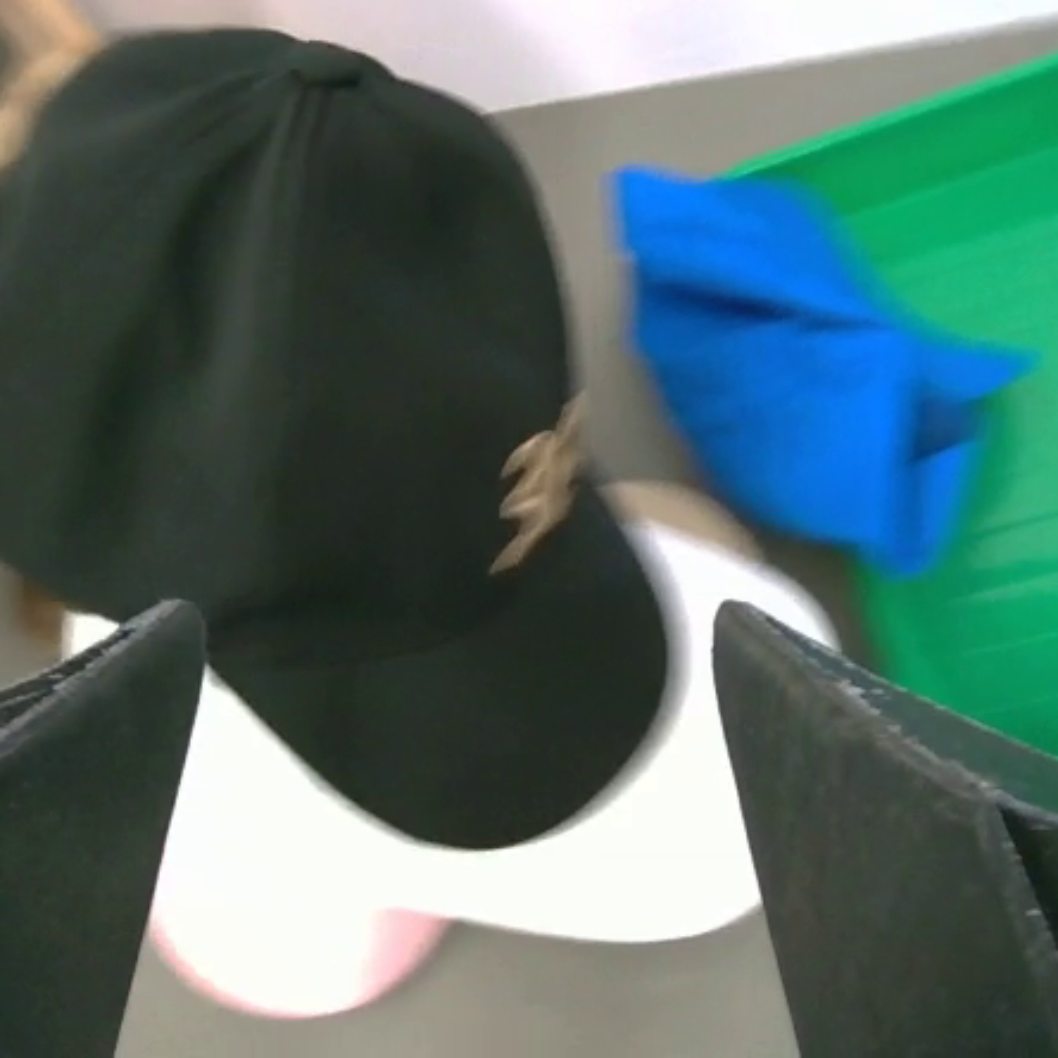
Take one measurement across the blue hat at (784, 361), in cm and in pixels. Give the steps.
Real span ≈ 18.3 cm
Endpoints: (620, 240), (965, 494)
Span in the image = √((965 − 620)² + (494 − 240)²) = 428 px
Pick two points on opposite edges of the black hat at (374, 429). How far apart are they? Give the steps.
Real span ≈ 23.5 cm
Endpoints: (2, 178), (662, 624)
Span in the image = √((662 − 2)² + (624 − 178)²) = 797 px
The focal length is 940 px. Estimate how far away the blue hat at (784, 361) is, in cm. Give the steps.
Distance = focal length × real span ÷ span in the image = 940 × 18.3 ÷ 428 = 40.2 cm
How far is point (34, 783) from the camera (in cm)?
9.1
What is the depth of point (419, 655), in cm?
26.2
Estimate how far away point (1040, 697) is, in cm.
41.0
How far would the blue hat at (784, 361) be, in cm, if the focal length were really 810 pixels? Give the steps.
Distance = focal length × real span ÷ span in the image = 810 × 18.3 ÷ 428 = 34.6 cm
